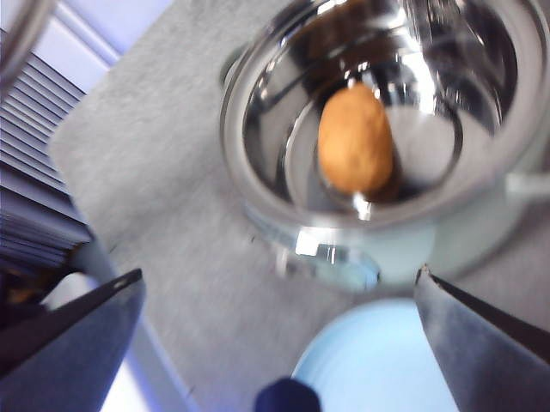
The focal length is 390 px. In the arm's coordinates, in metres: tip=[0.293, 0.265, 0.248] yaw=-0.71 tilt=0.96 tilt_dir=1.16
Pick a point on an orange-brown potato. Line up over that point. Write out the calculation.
Orange-brown potato: at (354, 142)
Going straight down, the gripper lands at: (386, 367)
Offset right in the image ≈ 0.011 m, after correcting for the viewing angle (in raw pixels, the point is left of the landing spot)
Offset up in the image ≈ 0.149 m
Image right, in the arm's axes = (cos(yaw), sin(yaw)) = (cos(-0.71), sin(-0.71)) = (0.758, -0.652)
Image up, in the arm's axes = (-sin(yaw), cos(yaw)) = (0.652, 0.758)
Move = offset right × image right + offset up × image up = 0.011 × (0.758, -0.652) + 0.149 × (0.652, 0.758) = (0.105, 0.106) m
Goal = tip + move = (0.293, 0.265) + (0.105, 0.106) = (0.398, 0.371) m
Distance to move = √(0.105² + 0.106²) = 0.149 m
Lined up before the move (within 0.02 m)? 0.149 ≥ 0.02, so no
